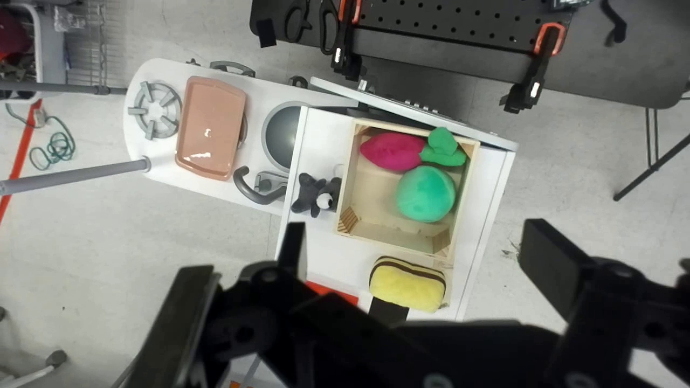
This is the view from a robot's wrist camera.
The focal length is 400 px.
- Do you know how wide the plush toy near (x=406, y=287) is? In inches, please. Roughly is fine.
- 2 inches, roughly.
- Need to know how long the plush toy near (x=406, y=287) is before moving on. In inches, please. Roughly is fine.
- That's around 4 inches.
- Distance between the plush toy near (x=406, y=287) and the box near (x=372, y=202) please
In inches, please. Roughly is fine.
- It's about 4 inches.
